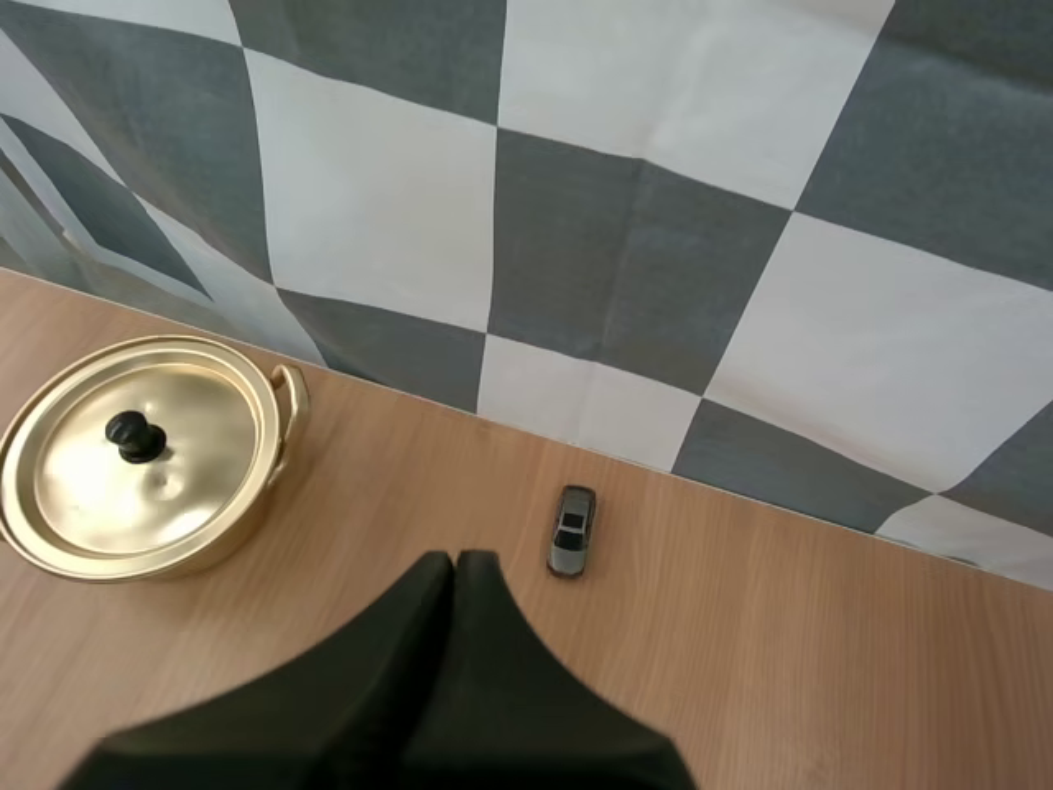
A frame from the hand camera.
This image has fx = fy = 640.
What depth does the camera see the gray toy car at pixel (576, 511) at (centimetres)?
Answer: 44.4
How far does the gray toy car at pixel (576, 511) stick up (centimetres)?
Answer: 2.2
